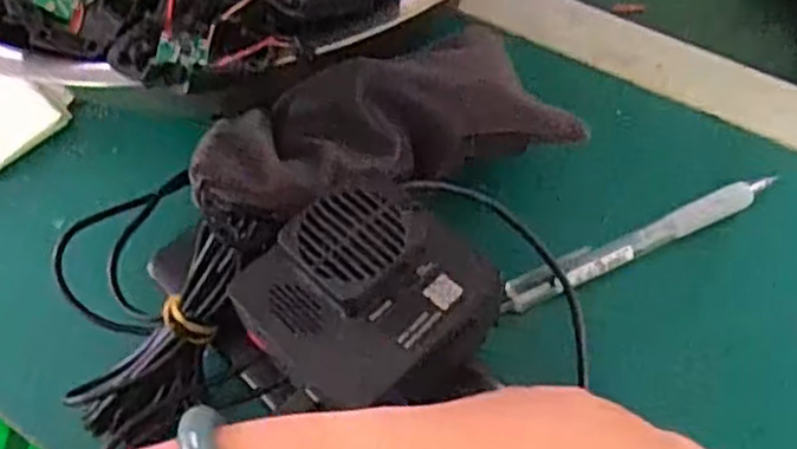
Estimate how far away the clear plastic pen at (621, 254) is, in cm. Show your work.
Opposite edges: (501, 305), (776, 178)
Actual size across the view: about 13.4 cm
Size in the image = sqrt((776 - 501)^2 + (305 - 178)^2) = 303 px
Focal length: about 840 px
Depth = focal length * actual size / size in the image = 840 * 13.4 / 303 = 37.1 cm
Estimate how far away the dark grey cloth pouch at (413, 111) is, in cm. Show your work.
Opposite edges: (199, 206), (565, 110)
Actual size across the view: about 15.5 cm
Size in the image = sqrt((565 - 199)^2 + (206 - 110)^2) = 378 px
Depth = focal length * actual size / size in the image = 840 * 15.5 / 378 = 34.4 cm
